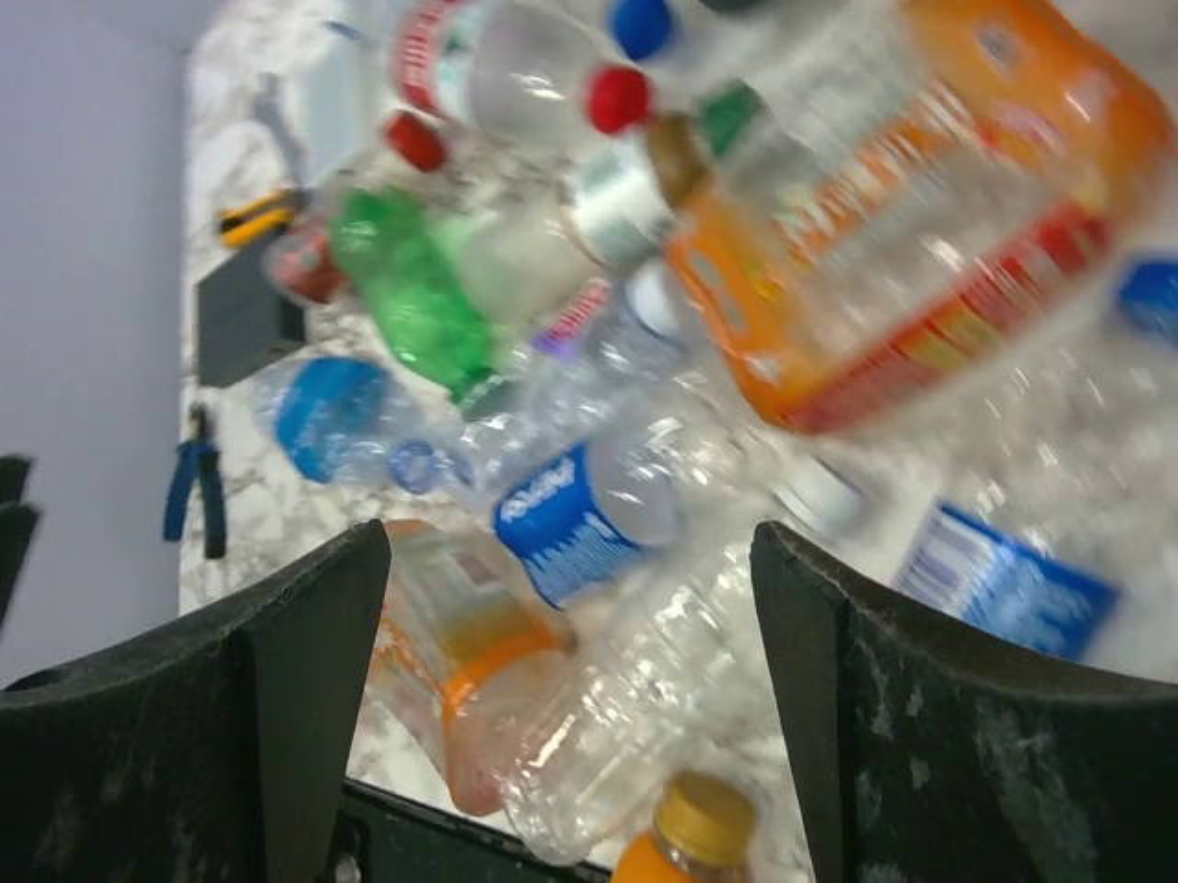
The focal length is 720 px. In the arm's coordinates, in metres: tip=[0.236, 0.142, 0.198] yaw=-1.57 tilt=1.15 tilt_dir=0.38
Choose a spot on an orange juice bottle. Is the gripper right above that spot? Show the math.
Orange juice bottle: at (468, 648)
Where the gripper would land: (881, 541)
Error right in the image ≈ -0.165 m
Error up in the image ≈ -0.045 m
Image right, in the arm's axes = (cos(yaw), sin(yaw)) = (cos(-1.57), sin(-1.57)) = (0.001, -1.000)
Image up, in the arm's axes = (-sin(yaw), cos(yaw)) = (1.000, 0.001)
Move = error right · image right + error up · image up = -0.165 · (0.001, -1.000) + (-0.045) · (1.000, 0.001) = (-0.045, 0.165) m
Target = tip + move = (0.236, 0.142) + (-0.045, 0.165) = (0.191, 0.307) m
Length of the move = √((-0.045)² + 0.165²) = 0.171 m
Lined up (within 0.02 m)? 0.171 ≥ 0.02, so no
